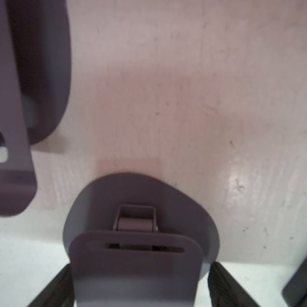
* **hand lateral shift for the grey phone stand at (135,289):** left: 0.5 cm
